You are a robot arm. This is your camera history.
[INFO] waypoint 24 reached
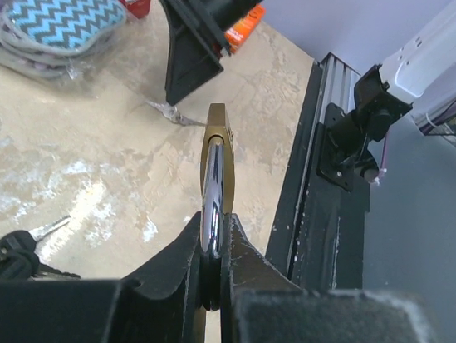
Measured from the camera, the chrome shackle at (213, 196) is 0.12 m away.
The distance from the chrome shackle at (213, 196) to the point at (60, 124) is 0.31 m.
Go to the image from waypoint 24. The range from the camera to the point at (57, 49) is 0.34 m.
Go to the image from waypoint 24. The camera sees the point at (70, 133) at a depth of 0.36 m.
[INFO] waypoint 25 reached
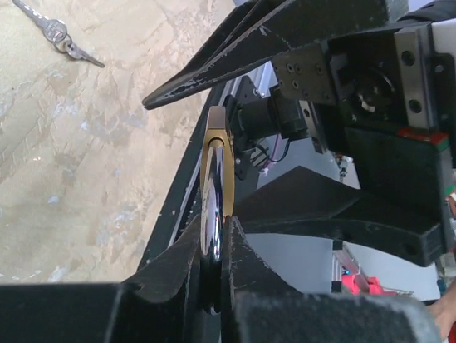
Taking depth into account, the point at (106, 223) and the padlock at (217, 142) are 0.21 m apart.
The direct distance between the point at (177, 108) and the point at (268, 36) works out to 0.31 m.
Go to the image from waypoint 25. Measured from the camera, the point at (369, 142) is 0.15 m away.
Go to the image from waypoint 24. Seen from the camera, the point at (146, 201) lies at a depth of 0.36 m.
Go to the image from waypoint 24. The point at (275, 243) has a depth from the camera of 0.42 m.
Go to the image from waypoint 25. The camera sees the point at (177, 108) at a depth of 0.43 m.
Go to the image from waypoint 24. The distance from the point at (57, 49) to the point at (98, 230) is 0.20 m.
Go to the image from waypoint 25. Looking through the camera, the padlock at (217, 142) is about 0.15 m away.
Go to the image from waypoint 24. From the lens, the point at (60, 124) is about 0.36 m away.
